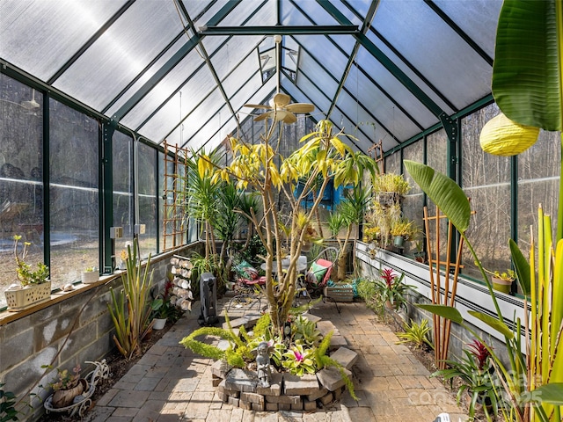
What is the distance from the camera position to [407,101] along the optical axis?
4.17 m

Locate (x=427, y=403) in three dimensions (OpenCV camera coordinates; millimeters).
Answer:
(1170, 1545, 2469)

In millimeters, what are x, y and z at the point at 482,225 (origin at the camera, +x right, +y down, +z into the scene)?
(2014, 145, 3078)

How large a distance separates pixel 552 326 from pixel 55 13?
11.1 feet

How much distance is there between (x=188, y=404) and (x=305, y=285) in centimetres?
294

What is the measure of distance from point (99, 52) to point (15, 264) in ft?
6.18

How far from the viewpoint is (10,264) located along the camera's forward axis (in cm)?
221

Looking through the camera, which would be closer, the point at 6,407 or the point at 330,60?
the point at 6,407

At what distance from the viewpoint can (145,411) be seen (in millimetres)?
2379

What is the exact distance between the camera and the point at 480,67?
107 inches

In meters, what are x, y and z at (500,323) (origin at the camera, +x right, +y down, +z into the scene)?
(0.88, 0.46, 1.24)

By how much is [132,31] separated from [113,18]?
25cm

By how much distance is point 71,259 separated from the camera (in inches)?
114

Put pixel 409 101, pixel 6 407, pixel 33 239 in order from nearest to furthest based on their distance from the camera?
pixel 6 407, pixel 33 239, pixel 409 101

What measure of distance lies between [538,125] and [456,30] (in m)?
2.02

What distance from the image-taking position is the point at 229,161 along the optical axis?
7.66 m

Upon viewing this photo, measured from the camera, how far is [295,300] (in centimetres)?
477

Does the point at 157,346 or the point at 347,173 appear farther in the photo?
the point at 157,346

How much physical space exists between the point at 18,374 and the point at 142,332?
1.49m

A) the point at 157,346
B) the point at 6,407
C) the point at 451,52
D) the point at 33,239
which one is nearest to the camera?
the point at 6,407

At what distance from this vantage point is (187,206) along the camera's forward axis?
5578 millimetres

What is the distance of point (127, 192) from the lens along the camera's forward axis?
159 inches

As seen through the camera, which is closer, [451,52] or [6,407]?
[6,407]
